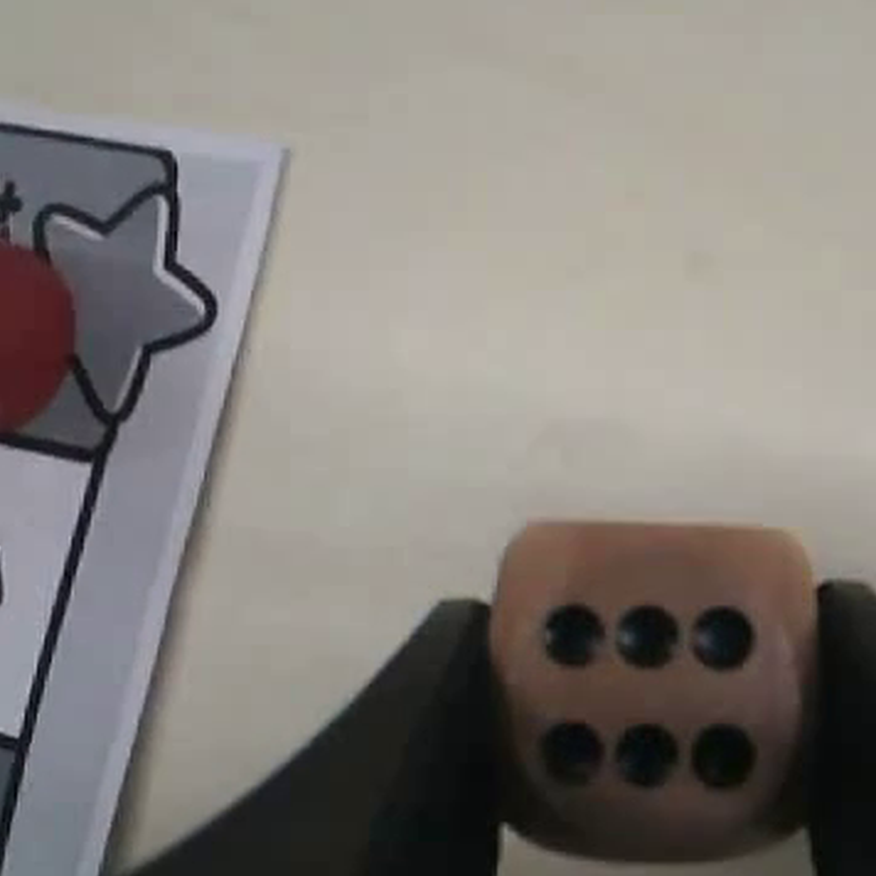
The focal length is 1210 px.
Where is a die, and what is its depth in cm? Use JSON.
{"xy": [650, 645], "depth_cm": 10.6}
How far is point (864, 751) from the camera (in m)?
0.096
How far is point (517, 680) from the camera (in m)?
0.104
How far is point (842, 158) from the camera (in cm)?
18.9
